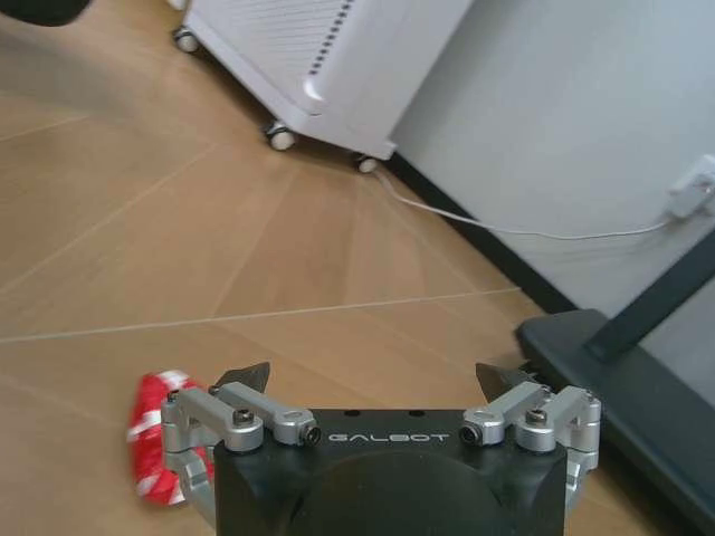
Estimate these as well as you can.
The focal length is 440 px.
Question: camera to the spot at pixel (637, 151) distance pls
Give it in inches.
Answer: 35.4 inches

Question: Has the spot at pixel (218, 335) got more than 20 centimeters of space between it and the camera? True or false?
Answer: True

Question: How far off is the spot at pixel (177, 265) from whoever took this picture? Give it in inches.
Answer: 18.5 inches

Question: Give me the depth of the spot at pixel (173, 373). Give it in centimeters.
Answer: 33.4 centimeters

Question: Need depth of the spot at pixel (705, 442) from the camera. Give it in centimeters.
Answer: 62.3 centimeters

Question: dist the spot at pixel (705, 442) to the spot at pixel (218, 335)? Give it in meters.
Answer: 0.694 meters

